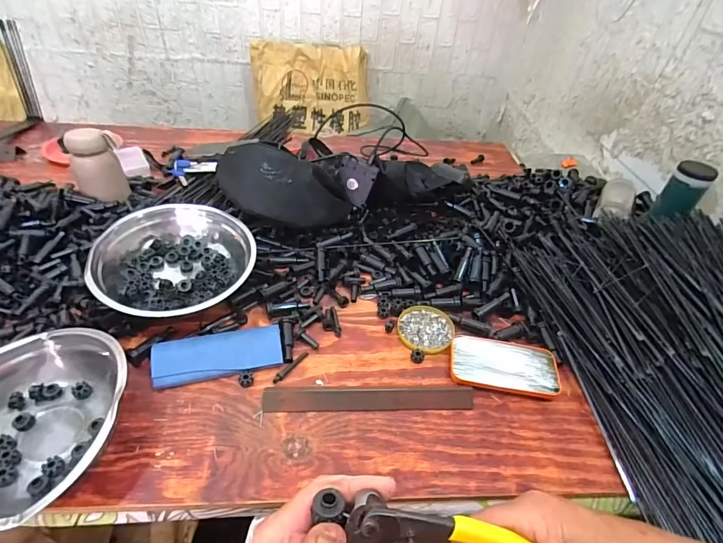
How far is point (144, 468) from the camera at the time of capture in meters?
0.448

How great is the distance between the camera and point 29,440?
18.17 inches

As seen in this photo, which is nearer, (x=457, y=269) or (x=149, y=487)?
(x=149, y=487)

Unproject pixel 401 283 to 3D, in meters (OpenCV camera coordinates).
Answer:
(0.066, 0.020, 0.670)

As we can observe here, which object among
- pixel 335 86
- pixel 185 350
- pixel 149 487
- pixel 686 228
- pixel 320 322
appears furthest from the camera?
pixel 335 86

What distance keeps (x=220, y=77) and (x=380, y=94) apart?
713 millimetres

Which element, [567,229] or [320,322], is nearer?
[320,322]

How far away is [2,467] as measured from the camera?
16.83 inches

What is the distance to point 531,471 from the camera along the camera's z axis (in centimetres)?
47.4

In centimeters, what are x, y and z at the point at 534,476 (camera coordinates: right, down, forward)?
(20.0, 23.6, 46.9)

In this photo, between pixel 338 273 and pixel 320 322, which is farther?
pixel 338 273

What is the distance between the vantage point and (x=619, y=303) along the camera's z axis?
0.623m

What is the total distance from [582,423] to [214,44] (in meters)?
1.870

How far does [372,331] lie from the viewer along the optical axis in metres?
0.613

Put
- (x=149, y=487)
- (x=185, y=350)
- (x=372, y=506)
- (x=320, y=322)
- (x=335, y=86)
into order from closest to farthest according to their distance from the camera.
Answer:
(x=372, y=506)
(x=149, y=487)
(x=185, y=350)
(x=320, y=322)
(x=335, y=86)

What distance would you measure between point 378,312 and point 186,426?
0.997 feet

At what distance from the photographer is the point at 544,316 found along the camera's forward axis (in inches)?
24.70

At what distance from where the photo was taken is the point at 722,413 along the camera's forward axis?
504 mm

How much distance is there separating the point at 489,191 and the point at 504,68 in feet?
3.572

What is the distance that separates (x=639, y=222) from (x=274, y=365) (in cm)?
64.0

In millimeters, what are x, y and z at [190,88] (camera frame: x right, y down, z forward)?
(-765, -817, 1819)

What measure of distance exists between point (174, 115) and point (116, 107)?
251mm

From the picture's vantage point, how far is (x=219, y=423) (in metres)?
0.490
